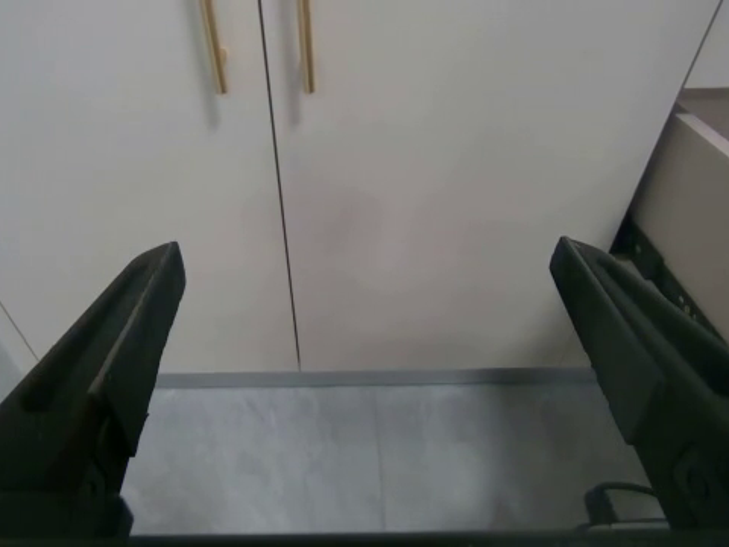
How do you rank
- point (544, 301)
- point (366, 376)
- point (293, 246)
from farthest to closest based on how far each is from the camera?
point (366, 376) → point (544, 301) → point (293, 246)

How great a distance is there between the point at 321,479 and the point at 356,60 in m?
0.584

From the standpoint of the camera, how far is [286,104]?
0.470m

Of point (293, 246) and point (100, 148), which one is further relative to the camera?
point (293, 246)

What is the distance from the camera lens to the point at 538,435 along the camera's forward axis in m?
0.809

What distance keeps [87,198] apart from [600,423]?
81.0cm

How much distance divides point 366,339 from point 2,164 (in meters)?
0.478

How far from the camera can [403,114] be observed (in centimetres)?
48.6

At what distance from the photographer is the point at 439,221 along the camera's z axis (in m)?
0.575

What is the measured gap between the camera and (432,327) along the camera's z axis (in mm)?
698

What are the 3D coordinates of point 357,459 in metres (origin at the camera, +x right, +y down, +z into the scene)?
(-0.013, 0.288, 0.771)

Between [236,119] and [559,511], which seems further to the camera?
[559,511]

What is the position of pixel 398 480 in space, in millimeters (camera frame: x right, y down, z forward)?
(49, 310, 750)

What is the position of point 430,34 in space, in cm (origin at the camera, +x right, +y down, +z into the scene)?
(5.6, -20.6, 43.8)

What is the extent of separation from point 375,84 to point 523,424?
602 millimetres

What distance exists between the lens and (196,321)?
0.660 metres

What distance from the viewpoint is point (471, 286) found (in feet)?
2.129

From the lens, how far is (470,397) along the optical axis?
857 millimetres

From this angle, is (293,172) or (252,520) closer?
(293,172)

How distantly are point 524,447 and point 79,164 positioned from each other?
28.60 inches

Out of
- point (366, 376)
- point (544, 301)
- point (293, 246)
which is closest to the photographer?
point (293, 246)

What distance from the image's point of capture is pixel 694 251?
1.669ft

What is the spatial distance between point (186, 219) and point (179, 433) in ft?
1.348
